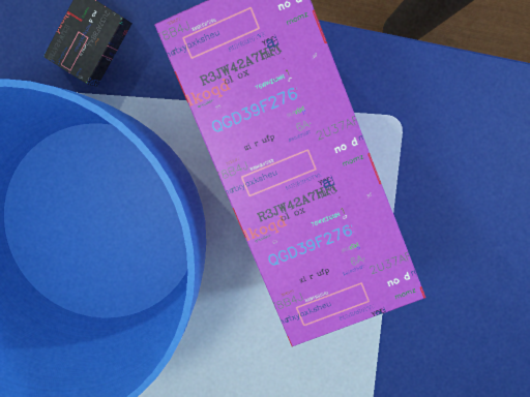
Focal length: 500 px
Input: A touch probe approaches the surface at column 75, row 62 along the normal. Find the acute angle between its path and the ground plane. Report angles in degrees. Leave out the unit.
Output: 90
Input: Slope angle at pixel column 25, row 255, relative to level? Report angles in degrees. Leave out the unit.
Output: 0
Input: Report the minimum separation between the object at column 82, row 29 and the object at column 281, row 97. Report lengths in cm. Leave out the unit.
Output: 7
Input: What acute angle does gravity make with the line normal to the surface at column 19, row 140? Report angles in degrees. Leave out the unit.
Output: 77
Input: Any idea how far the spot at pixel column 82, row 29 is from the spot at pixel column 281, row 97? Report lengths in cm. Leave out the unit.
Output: 24
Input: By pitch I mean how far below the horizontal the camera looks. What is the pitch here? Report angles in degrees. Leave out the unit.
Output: 82
